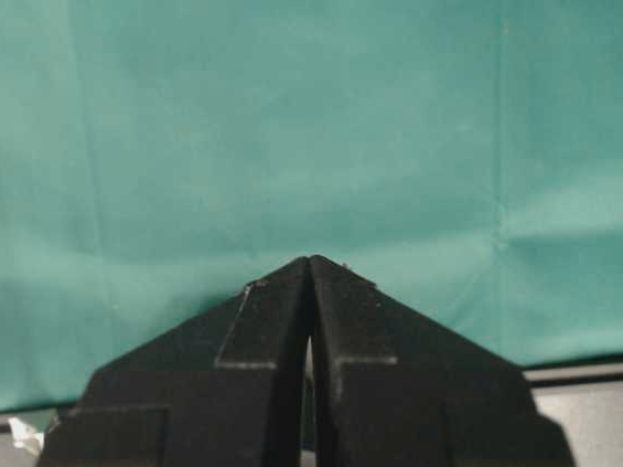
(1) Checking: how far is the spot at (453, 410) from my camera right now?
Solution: about 8.0cm
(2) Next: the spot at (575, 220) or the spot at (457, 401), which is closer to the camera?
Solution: the spot at (457, 401)
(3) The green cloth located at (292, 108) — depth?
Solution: about 32.1cm
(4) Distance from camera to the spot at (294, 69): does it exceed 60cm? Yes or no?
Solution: no
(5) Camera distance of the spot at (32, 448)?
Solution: about 35.5cm
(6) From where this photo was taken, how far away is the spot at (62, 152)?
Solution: about 32.4cm
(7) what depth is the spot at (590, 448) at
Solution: about 37.4cm
